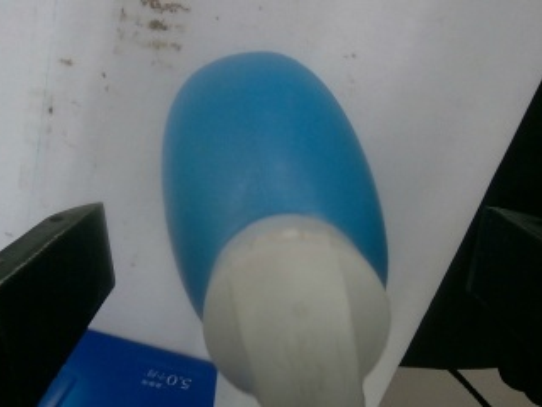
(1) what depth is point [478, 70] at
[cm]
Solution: around 23.6 cm
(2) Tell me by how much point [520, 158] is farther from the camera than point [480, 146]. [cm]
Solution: around 4.7 cm
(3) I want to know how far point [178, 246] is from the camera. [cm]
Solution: around 8.5 cm
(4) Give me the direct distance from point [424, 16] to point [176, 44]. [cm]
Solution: around 15.0 cm
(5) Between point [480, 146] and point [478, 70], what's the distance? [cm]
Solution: around 4.9 cm
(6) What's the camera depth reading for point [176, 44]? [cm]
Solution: around 22.0 cm
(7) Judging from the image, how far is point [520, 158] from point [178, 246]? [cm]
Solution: around 30.7 cm
